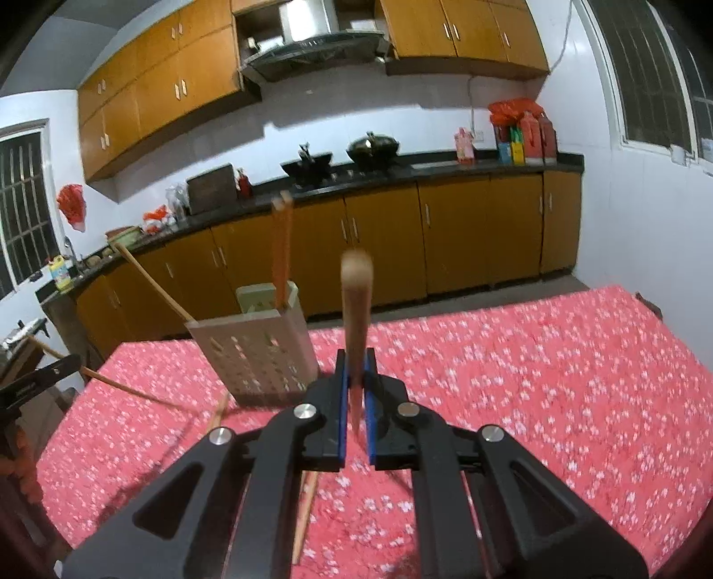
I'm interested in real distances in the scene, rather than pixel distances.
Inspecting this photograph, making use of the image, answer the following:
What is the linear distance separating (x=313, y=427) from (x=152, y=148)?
2452 millimetres

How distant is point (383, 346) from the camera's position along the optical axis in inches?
15.91

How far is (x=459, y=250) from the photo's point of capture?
144.4 centimetres

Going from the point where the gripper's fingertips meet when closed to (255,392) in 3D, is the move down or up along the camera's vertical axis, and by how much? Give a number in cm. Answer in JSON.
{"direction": "down", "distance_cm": 9.5}

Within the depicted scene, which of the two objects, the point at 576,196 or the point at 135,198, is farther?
the point at 135,198

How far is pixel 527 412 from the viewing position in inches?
9.61

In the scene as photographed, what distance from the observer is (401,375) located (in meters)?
0.346

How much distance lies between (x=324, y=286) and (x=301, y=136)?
3.488 ft

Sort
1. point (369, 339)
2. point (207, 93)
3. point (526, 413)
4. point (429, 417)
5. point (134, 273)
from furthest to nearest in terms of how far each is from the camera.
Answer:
point (134, 273)
point (207, 93)
point (369, 339)
point (526, 413)
point (429, 417)

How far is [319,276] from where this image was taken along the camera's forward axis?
1.497 metres

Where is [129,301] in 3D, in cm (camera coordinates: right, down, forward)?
(-151.4, 7.4, 136.6)

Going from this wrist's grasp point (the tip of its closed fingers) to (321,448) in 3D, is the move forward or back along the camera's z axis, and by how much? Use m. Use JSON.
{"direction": "back", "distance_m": 0.062}

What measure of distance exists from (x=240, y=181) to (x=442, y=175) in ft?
4.395

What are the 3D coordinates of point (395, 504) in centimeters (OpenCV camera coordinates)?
(3.6, 19.6, 19.2)

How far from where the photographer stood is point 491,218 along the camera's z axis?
135.6cm

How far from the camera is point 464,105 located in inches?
60.13

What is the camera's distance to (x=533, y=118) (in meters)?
1.223

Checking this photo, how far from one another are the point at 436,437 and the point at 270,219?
1418 mm

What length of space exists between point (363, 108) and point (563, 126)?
1.412 metres

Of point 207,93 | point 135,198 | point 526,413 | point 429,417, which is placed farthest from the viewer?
point 135,198

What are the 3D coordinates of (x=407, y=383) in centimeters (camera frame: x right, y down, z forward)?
(6.7, 11.8, 33.0)

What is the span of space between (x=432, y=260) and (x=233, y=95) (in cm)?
156.1

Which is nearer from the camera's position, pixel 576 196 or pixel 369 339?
pixel 369 339

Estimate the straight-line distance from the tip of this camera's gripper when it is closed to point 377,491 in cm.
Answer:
17.4

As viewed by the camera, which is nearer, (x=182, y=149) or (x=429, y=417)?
(x=429, y=417)

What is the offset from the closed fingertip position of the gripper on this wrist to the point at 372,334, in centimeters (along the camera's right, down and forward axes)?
(2.6, 3.3, 30.5)

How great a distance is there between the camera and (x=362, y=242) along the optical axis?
55.63 inches
